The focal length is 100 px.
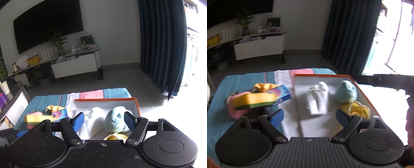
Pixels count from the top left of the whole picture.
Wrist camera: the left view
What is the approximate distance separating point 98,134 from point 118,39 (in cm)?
141.9

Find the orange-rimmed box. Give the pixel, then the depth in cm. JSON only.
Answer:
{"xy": [137, 106], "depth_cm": 27.8}

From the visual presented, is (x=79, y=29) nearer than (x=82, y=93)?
No

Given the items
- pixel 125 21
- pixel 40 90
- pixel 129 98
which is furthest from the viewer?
pixel 40 90

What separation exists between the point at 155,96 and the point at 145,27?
3.060 ft

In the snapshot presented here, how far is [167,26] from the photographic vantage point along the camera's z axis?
0.57m

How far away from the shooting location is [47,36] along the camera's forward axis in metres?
1.12

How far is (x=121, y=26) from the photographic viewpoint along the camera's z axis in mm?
1191

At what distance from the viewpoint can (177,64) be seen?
62.4cm

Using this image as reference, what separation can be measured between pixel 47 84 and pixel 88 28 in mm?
1110

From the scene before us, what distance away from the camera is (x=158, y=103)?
81.6 centimetres

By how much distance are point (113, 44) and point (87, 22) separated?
0.53 metres

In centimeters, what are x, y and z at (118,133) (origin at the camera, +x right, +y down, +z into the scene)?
(3.3, 10.0, 20.9)

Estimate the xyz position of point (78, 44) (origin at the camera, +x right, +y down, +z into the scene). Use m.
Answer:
(-0.400, -0.716, 1.316)

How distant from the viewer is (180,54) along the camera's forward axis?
56.2 centimetres

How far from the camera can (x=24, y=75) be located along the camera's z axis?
1.11m

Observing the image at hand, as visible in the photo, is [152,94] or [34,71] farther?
[34,71]

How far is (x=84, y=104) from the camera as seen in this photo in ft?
1.14
